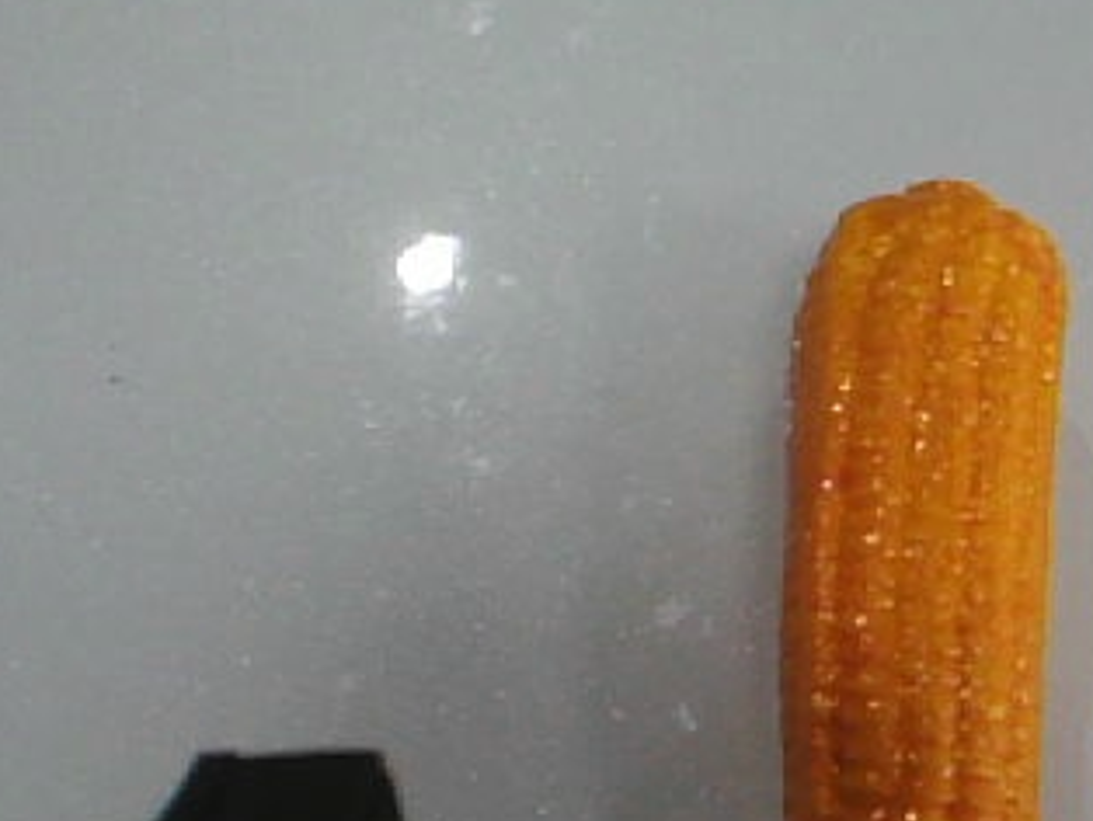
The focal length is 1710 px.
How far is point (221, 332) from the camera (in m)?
0.323
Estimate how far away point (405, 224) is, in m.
0.333
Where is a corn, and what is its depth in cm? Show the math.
Position in the image: (931, 332)
Edge pixels: (784, 602), (1044, 616)
Apparent size = sqrt((1044 - 784)^2 + (616 - 602)^2) = 260 px
Real size: about 4.0 cm
Distance = focal length * real size / apparent size = 1710 * 4.0 / 260 = 26.3 cm
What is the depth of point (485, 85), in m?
0.348
